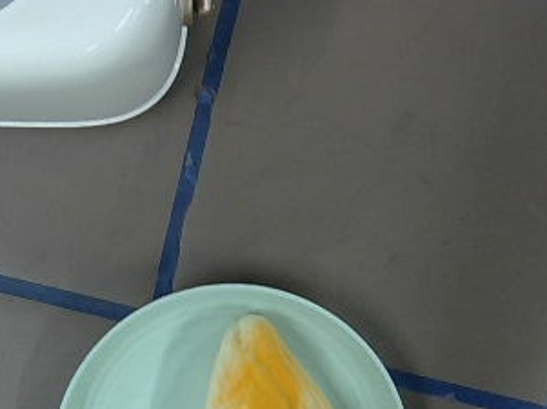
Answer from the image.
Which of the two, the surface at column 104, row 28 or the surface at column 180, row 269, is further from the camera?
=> That would be the surface at column 180, row 269.
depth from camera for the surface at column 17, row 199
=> That's 468mm.
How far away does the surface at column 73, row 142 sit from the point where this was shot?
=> 471mm from the camera.
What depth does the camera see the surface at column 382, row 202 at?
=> Approximately 488mm.
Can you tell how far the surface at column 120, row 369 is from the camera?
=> About 461mm.
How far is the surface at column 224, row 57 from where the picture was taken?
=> It's about 480mm away.
